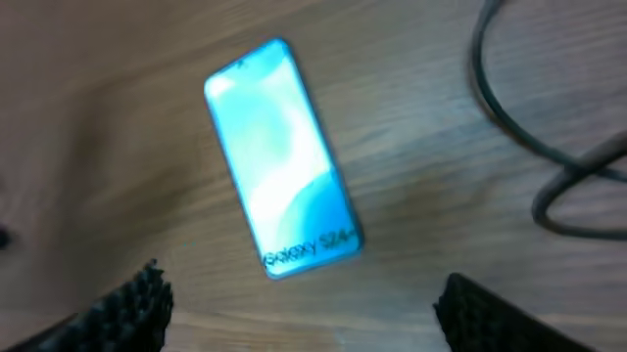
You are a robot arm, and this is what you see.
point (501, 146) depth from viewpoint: 18.2 cm
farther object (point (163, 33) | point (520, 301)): Point (163, 33)
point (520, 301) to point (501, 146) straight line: 9.0 cm
